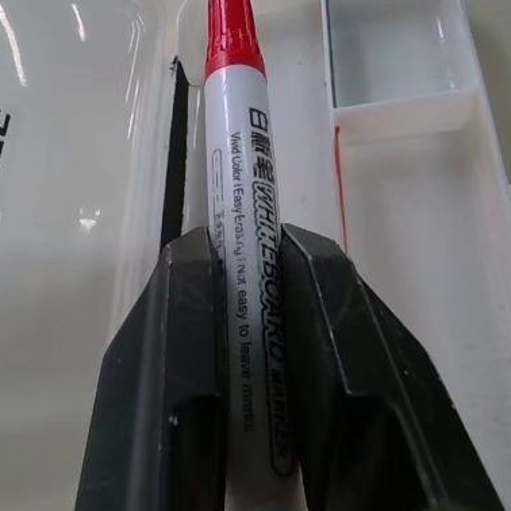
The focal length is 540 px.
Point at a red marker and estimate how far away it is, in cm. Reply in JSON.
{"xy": [235, 69], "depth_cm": 10.5}
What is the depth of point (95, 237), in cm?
14.4
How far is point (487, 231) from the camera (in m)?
0.133
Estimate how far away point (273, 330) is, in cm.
8.0
